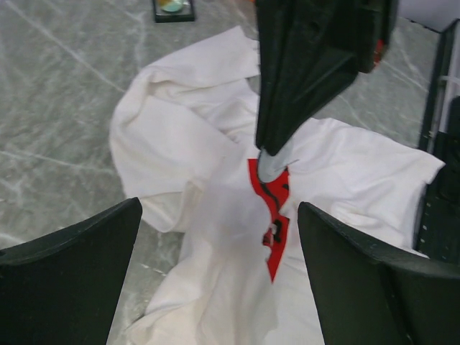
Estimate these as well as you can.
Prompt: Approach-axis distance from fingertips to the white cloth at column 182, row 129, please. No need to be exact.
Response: Approx. 209 mm.

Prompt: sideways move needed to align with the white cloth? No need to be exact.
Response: Left: 60 mm.

